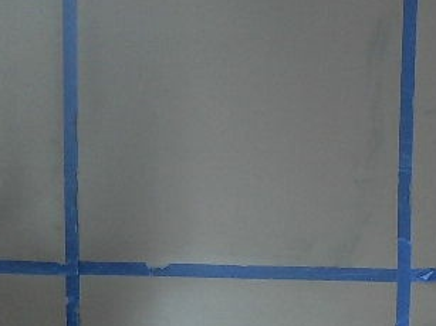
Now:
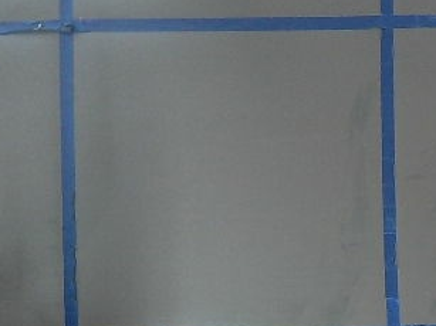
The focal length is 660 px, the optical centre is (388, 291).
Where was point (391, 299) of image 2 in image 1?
[403, 240]
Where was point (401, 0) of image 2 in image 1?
out of view
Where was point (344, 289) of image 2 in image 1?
[354, 228]
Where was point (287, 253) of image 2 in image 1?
[297, 186]
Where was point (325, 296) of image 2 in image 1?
[335, 234]
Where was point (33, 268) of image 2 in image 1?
[32, 190]
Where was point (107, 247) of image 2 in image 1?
[109, 171]
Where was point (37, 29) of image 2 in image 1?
out of view
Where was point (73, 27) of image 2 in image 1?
out of view
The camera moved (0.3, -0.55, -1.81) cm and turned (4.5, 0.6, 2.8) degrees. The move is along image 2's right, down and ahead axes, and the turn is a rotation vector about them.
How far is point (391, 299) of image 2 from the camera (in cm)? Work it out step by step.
Same point in image 1: (403, 240)
Lens distortion: small
Corrected for the turn = (403, 240) rotated by (-4.5, -0.6, -2.8) degrees = (395, 291)
Disparity in y = 291 − 299 = -8 px, too small to triangulate
Depth by eye ≈ 50.5 cm
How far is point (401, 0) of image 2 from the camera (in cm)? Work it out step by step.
Same point in image 1: out of view, so can't triangulate
Depth by eye ≈ 50.1 cm
